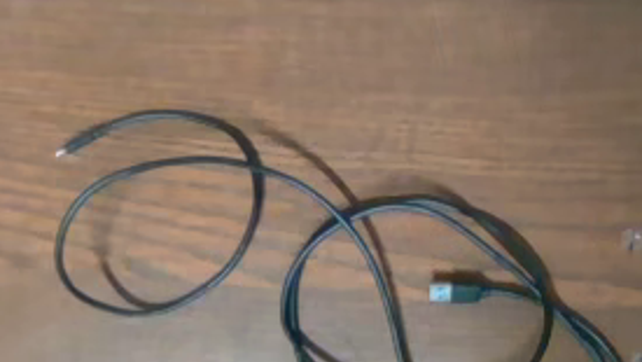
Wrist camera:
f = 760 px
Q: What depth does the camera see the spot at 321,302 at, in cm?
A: 47.3cm
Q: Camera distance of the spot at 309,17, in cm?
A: 50.3cm
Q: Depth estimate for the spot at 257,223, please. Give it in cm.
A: 48.4cm
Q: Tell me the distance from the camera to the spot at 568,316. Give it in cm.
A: 45.7cm
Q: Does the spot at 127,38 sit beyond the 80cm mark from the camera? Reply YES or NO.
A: NO
